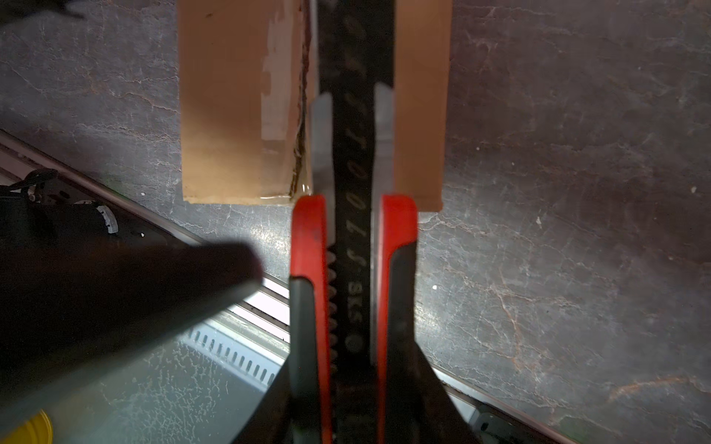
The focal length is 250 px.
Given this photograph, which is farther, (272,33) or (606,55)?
(606,55)

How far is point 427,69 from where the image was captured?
111 mm

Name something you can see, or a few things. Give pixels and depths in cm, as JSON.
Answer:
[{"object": "red-and-black utility knife", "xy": [352, 246], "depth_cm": 6.2}]

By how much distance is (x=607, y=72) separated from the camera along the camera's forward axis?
242 millimetres

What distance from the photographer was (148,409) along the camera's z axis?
0.343 meters

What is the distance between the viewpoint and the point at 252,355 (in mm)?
317

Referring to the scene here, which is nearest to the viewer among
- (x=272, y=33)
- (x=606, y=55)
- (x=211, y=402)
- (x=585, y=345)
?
(x=272, y=33)

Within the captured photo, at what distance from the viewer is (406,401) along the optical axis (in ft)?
0.202

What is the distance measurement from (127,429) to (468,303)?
48.7 centimetres

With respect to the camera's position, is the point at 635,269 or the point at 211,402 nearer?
the point at 635,269

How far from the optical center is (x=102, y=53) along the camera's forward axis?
31.0cm

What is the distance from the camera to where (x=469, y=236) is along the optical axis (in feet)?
0.892

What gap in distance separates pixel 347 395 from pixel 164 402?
418 mm

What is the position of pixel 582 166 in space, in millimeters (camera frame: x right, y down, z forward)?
(233, -46, 252)

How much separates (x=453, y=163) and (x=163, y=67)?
13.99 inches

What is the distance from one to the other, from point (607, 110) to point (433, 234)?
0.659 feet

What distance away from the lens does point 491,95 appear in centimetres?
25.7

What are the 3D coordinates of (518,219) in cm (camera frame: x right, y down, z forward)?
(17.6, 0.4, 26.4)
